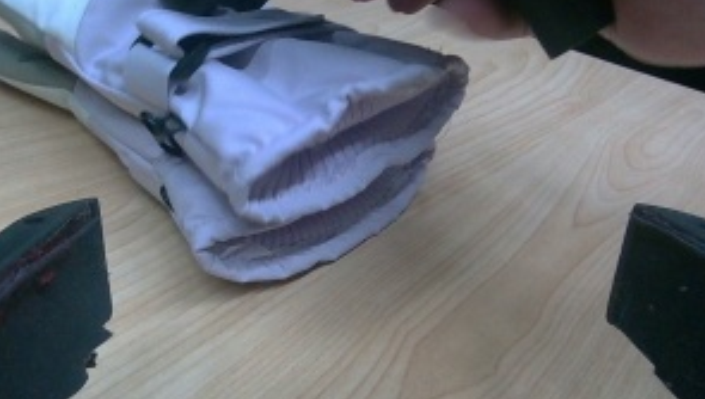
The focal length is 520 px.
Operator: Which would the camera see as farther away: the spot at (127, 177) or the spot at (536, 63)?
Robot: spot at (536, 63)
Operator: camera to the spot at (77, 151) distance pls
Report lengths in millimetres. No need to be exact.
Robot: 227
Operator: Which of the spot at (524, 58) and the spot at (577, 99) is at the front, depth-wise?
Robot: spot at (577, 99)
Operator: distance from camera to the spot at (505, 108)? Report lengths in millimetres. No need to be exact.
Robot: 329
Operator: If you measured straight from the spot at (577, 10) to the spot at (577, 99) with a ruler, what would you get? Report lengths in millimetres. No need to be exact.
Robot: 235
Operator: How far from the camera would you say the spot at (577, 10) is? Report lengths in millimetres. No need to be exact.
Robot: 138
Operator: How long would a straight line from the spot at (536, 63) to the spot at (505, 108) be? Report lengths in millimetres. No need to be exact.
Robot: 99
